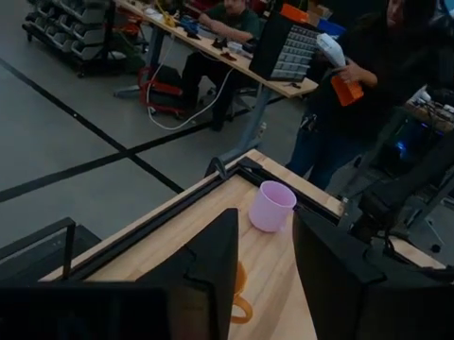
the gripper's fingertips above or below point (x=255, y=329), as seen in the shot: Above
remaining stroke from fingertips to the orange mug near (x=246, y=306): 24.1 centimetres
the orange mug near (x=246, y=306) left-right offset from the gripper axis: Left by 0.7 centimetres
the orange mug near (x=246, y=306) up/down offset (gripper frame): Down by 26.5 centimetres
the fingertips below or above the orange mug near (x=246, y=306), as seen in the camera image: Above
